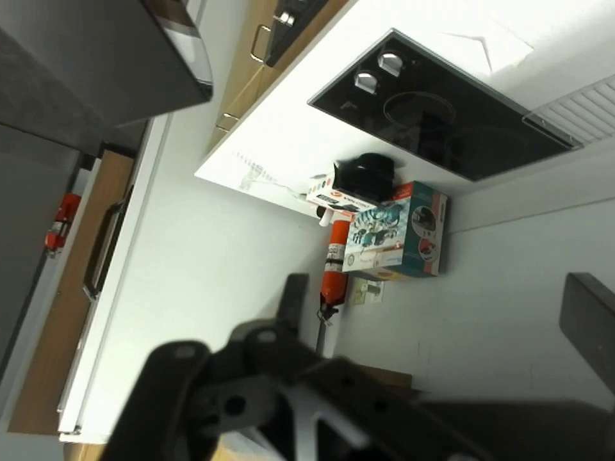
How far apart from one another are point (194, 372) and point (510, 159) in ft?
3.59

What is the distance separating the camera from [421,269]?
125.6cm

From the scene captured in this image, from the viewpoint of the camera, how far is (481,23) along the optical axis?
0.69 m

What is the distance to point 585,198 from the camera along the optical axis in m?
0.97

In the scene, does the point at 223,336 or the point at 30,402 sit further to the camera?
the point at 30,402

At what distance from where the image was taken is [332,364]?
98 millimetres

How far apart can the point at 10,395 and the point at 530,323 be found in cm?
381.6

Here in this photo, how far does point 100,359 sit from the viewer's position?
148.9 centimetres

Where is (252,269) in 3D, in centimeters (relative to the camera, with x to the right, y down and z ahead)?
(-19.9, 14.3, 174.5)

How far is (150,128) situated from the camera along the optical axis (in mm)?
1684

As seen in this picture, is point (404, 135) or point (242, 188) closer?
point (404, 135)

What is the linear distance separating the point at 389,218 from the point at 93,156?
3535mm

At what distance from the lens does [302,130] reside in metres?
1.15

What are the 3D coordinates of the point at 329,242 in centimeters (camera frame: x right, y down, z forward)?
(8.5, 4.5, 178.0)

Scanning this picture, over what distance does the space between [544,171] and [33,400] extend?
3.37 metres

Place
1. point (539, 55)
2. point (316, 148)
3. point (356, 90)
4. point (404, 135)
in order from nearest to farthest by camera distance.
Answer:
point (539, 55) < point (356, 90) < point (404, 135) < point (316, 148)

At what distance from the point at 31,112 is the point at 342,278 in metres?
3.04

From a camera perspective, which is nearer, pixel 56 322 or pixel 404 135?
pixel 404 135

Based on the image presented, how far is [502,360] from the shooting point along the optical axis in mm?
1043

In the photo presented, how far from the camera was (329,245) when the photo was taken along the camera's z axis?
1769mm

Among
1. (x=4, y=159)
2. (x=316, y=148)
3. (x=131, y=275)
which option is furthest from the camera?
(x=4, y=159)

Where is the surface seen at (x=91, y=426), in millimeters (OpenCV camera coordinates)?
(-636, 581, 1440)

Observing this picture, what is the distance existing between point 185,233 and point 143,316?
30.5 centimetres
